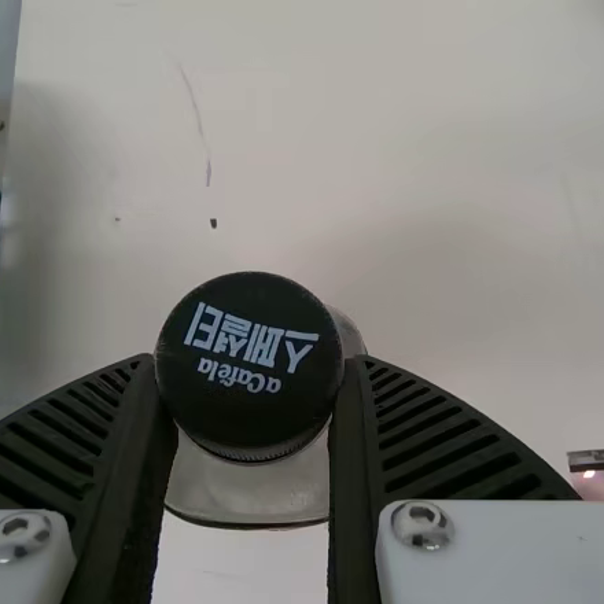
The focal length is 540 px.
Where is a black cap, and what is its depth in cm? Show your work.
Pixel: (250, 350)
Edge pixels: (249, 272), (249, 460)
Size in pixels = 460 - 272 = 188 px
Physical size ≈ 4.0 cm
Depth = focal length × physical size / size in pixels = 540 × 4.0 / 188 = 11.5 cm
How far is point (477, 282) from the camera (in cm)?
32.3
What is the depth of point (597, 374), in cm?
30.7
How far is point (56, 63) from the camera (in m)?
0.363
